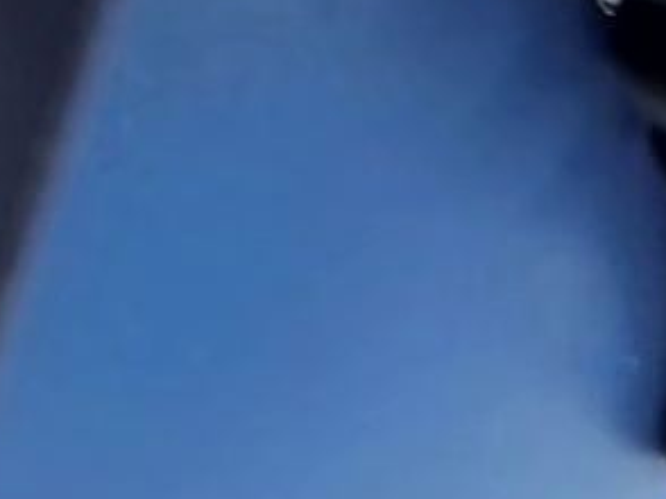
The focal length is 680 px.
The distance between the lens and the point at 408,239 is 61 millimeters.
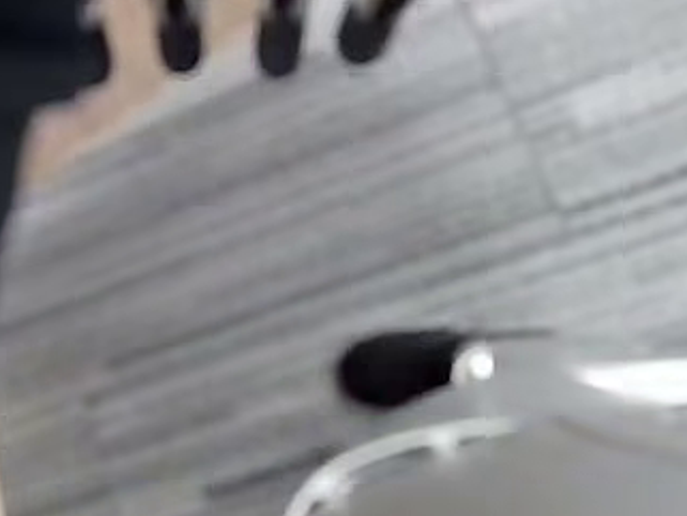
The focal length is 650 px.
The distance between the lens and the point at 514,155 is 640 millimeters.
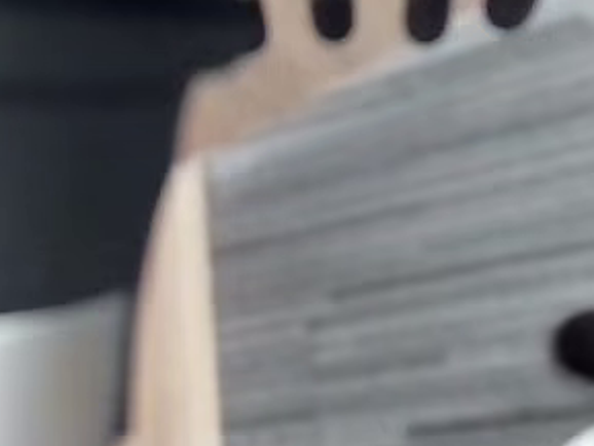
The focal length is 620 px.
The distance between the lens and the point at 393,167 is 664 millimeters.
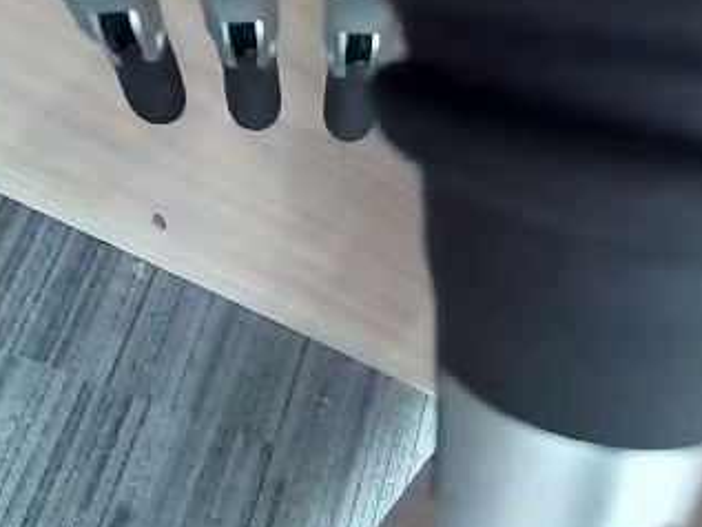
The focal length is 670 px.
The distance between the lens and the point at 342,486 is 718 millimeters.
